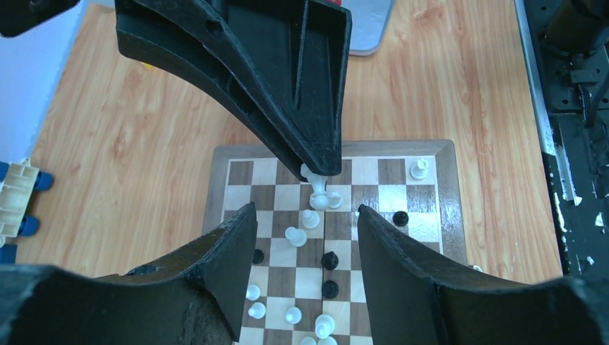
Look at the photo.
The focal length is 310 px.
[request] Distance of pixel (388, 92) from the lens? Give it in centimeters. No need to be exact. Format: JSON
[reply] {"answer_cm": 41}
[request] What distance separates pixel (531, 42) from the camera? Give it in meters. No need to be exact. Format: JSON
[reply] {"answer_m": 0.40}
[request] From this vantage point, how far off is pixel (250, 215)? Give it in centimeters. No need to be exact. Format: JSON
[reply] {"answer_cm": 13}
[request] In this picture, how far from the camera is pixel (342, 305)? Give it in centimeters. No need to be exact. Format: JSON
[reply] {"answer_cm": 31}
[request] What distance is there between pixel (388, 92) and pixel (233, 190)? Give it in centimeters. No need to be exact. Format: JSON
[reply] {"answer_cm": 24}
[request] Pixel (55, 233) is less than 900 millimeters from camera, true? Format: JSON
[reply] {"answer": true}
